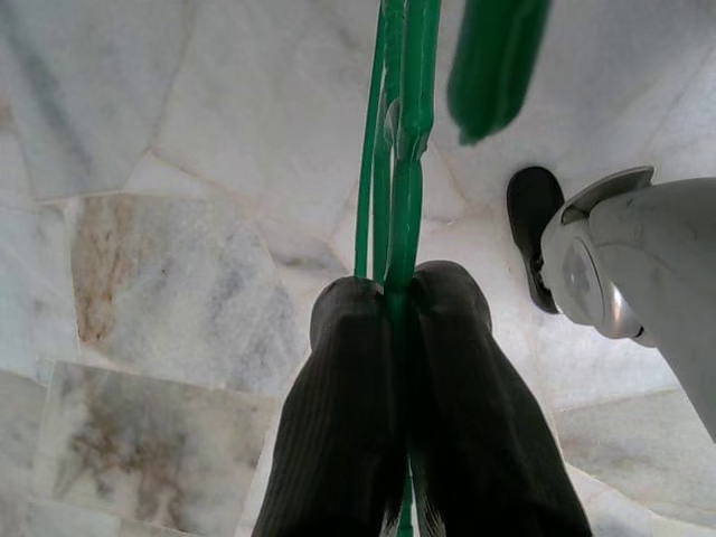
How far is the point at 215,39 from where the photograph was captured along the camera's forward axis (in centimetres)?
63.7

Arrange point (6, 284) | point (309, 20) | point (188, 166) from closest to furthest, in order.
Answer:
point (309, 20), point (188, 166), point (6, 284)

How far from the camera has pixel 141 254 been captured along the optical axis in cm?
74.6

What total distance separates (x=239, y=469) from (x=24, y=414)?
461 mm

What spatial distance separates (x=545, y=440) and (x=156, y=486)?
986mm

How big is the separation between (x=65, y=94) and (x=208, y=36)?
0.264m

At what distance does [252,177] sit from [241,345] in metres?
0.273

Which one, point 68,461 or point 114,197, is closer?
point 114,197

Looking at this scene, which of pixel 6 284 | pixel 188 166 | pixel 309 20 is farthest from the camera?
pixel 6 284

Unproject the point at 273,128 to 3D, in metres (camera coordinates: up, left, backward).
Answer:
(0.202, 0.130, -0.649)

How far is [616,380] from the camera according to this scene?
0.634 metres

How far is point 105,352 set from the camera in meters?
0.812

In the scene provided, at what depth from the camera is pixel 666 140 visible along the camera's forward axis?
556mm

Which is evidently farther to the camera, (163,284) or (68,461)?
(68,461)

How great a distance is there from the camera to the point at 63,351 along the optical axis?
32.77 inches

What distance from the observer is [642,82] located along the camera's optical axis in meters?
0.547

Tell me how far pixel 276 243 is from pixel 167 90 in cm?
27.8

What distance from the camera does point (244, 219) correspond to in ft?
2.270

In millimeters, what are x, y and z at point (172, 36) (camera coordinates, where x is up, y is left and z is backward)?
(335, 275, -649)

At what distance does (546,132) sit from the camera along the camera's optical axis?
1.897ft

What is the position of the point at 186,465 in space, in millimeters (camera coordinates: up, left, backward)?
(-362, 329, -836)

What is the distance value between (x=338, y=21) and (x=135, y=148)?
0.364 m

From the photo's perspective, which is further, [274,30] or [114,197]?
[114,197]
